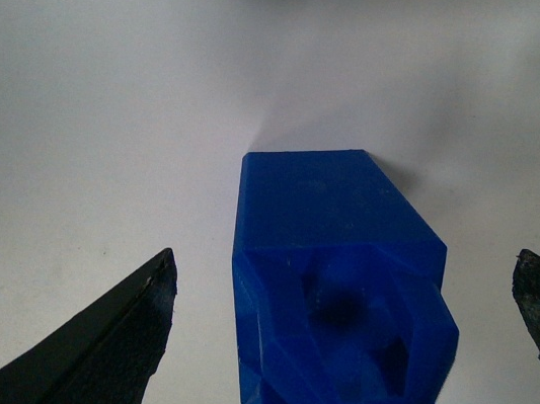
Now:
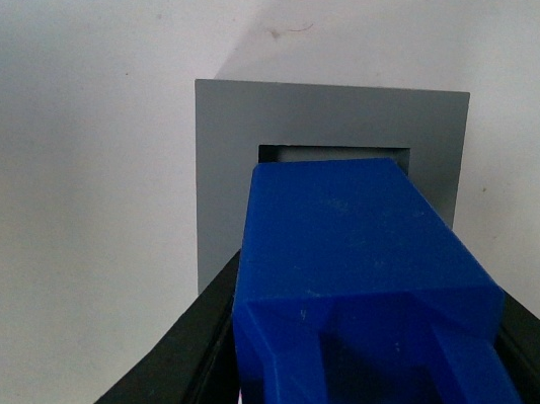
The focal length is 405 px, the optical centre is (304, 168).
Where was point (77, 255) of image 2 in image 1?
out of view
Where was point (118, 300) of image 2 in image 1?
out of view
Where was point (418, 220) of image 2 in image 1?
on the gripper
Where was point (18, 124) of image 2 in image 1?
out of view
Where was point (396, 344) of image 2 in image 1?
on the gripper
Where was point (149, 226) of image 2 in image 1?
out of view
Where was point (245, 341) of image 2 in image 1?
on the gripper
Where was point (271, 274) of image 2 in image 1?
on the gripper
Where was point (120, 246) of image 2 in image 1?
out of view
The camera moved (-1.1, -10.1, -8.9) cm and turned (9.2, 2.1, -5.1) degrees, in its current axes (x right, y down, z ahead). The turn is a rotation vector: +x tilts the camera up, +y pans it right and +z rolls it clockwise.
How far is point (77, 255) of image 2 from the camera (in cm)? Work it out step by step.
Match in image 1: out of view, so can't triangulate
Depth by eye ~ 20.6 cm
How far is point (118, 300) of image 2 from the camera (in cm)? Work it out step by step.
Match in image 1: out of view, so can't triangulate
Depth by eye ~ 21.4 cm
